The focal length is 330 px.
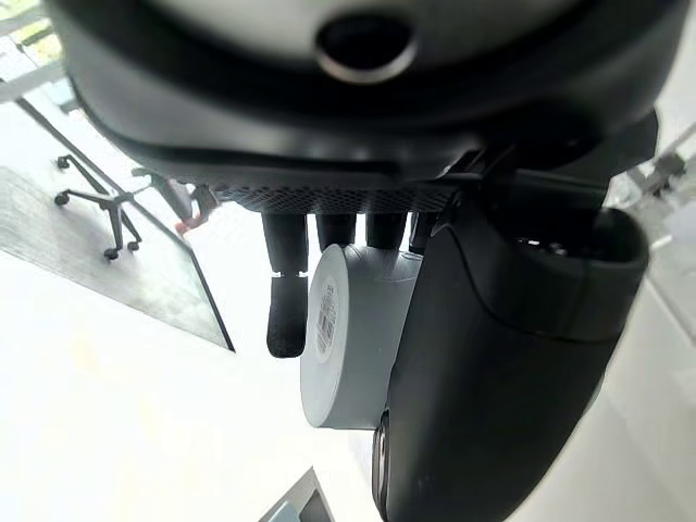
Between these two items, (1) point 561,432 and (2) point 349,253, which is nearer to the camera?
(1) point 561,432

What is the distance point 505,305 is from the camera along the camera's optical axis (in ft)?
0.20

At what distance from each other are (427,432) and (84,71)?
0.10 m

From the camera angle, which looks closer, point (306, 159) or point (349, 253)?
point (306, 159)

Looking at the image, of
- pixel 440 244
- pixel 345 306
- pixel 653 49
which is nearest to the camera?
pixel 653 49

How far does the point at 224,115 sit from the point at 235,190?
31mm

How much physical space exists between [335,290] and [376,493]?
0.07 metres

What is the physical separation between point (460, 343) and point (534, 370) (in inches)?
0.61

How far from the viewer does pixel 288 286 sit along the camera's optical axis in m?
0.13

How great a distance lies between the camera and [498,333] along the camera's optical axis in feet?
0.21

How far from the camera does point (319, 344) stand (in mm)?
125

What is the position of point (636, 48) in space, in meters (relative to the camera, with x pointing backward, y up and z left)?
(-0.045, 0.031, -0.038)

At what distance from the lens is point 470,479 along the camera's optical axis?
80 mm

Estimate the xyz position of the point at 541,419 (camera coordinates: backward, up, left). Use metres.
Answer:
(-0.073, -0.032, -0.039)

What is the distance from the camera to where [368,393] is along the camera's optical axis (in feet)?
0.36

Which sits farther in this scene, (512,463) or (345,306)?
(345,306)

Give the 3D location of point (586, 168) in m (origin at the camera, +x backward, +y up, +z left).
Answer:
(-0.058, 0.018, -0.039)

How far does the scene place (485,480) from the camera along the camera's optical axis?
3.16 inches

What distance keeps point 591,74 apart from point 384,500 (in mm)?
115

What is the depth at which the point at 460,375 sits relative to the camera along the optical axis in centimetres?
7.1

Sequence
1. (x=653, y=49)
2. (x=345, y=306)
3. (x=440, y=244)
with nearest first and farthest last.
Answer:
(x=653, y=49) < (x=440, y=244) < (x=345, y=306)

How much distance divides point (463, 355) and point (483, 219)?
2.9cm

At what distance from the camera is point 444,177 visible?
0.07 metres
